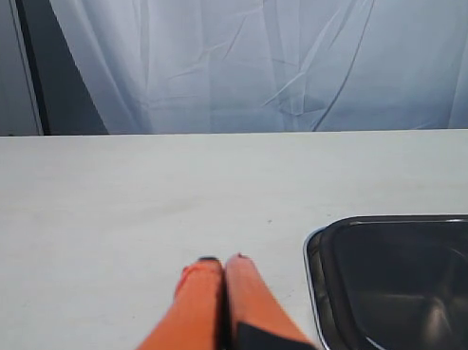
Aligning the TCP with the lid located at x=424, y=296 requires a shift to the right.
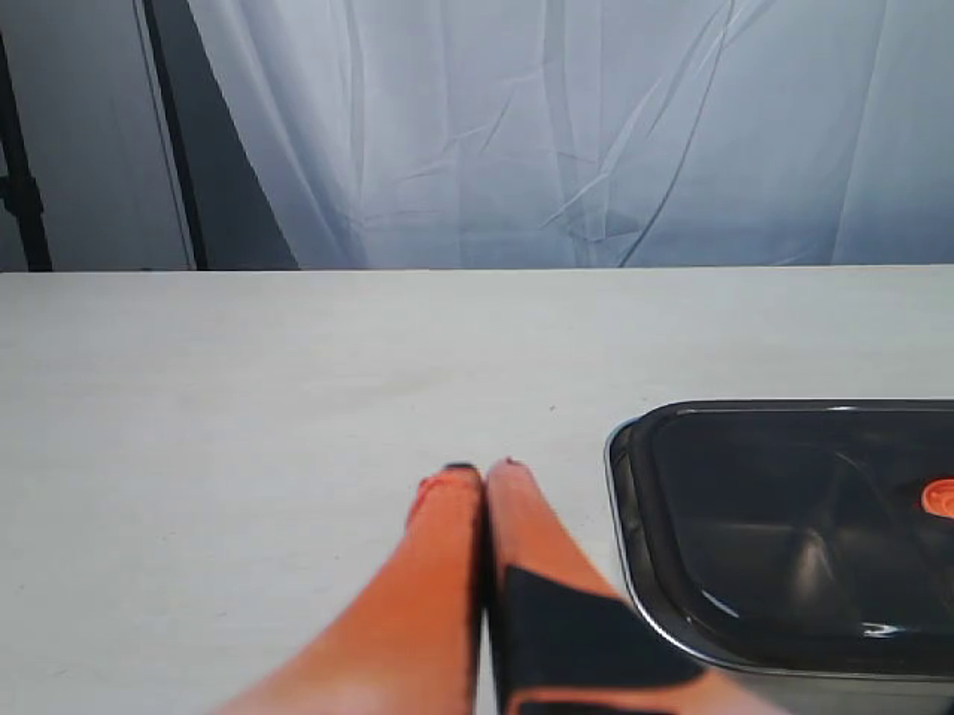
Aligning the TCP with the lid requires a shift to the right.
